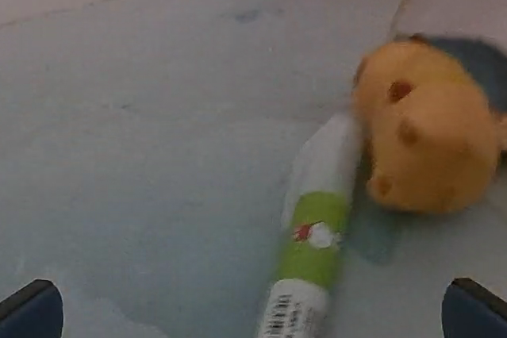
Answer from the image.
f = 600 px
Would the robot find the yellow plush toy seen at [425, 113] too wide for its fingers, which open to 7.9 centimetres?
=> No
camera fixed. does the yellow plush toy move left or right to get centred horizontally?
=> left
